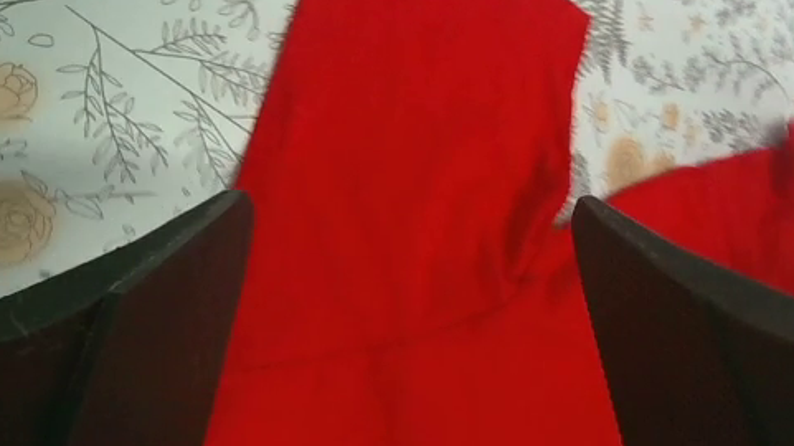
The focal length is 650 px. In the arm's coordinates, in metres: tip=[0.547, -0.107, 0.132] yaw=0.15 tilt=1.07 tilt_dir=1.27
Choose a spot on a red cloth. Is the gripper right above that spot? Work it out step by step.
Red cloth: pixel (773, 213)
Spot straight below the gripper: (216, 185)
Offset right in the picture ≈ 0.425 m
Offset up in the picture ≈ -0.032 m
Picture right, in the arm's axes = (cos(yaw), sin(yaw)) = (cos(0.15), sin(0.15)) = (0.989, 0.149)
Picture up, in the arm's axes = (-sin(yaw), cos(yaw)) = (-0.149, 0.989)
Move = offset right × picture right + offset up × picture up = 0.425 × (0.989, 0.149) + (-0.032) × (-0.149, 0.989) = (0.425, 0.032) m
Target = tip + move = (0.547, -0.107) + (0.425, 0.032) = (0.972, -0.075) m
Distance to move = √(0.425² + 0.032²) = 0.426 m
Lined up (within 0.02 m)? 0.426 ≥ 0.02, so no
